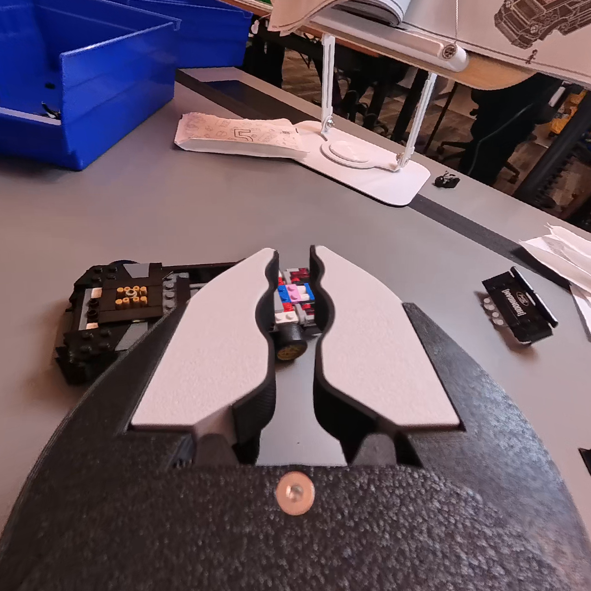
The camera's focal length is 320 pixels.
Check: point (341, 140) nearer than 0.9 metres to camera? Yes.
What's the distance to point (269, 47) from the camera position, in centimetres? 220.0 centimetres.
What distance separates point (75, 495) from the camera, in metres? 0.055 metres.
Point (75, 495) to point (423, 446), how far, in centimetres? 6.1 centimetres.
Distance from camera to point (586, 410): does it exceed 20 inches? No.
